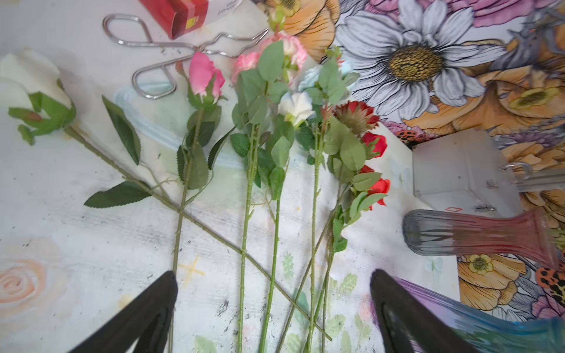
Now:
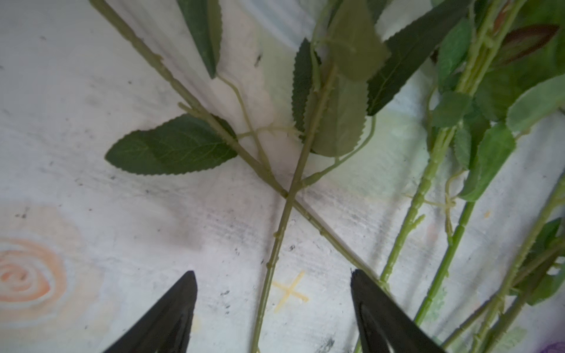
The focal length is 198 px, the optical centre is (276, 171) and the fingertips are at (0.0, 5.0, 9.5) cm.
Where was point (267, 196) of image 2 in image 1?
[170, 215]
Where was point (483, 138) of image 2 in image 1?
[272, 172]
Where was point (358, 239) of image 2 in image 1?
[227, 231]
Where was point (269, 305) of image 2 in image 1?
[179, 281]
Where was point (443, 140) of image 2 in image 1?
[250, 175]
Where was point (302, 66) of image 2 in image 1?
[180, 155]
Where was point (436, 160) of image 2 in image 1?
[250, 183]
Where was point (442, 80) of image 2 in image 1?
[241, 152]
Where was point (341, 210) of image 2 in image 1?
[214, 217]
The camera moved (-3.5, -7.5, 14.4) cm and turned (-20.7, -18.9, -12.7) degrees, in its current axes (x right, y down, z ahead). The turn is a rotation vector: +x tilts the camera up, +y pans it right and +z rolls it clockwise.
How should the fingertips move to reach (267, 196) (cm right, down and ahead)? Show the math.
In image 1: (170, 215)
Lens distortion: small, but non-square pixels can throw off triangulation
Estimated depth ≈ 11.7 cm
Right of the camera = (x - centre x) × depth / focal length = (267 - 276) × 11.7 / 198 = -0.5 cm
Down from the camera = (y - centre y) × depth / focal length = (196 - 171) × 11.7 / 198 = 1.5 cm
From the fingertips = (right, down, depth) - fingertips = (-0.5, 1.5, 11.7) - (0.0, 5.0, 9.5) = (-0.5, -3.5, 2.2) cm
Between the fingers? no
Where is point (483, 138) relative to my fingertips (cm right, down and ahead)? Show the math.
In image 1: (272, 172)
Lens distortion: small
Without the rotation = (272, 172) rotated by (20.7, 18.9, 12.7) degrees = (350, 102)
Shift in x = 350 - 483 = -133 px
Pixels from centre = 350 - 276 = 74 px
Depth = (focal length × move right - pixels from centre × move ahead) / shift = (198 × (-3.5) - 74 × 14.4) / (-133) = (-693 - 1065.6) / (-133) = -1758.6 / (-133) = 13.2 cm
Right of the camera ≈ 13.8 cm
Down from the camera ≈ -2.0 cm
From the fingertips = (right, down, depth) - fingertips = (13.8, -2.0, 13.2) - (0.0, 5.0, 9.5) = (13.8, -7.0, 3.7) cm
Between the fingers? no
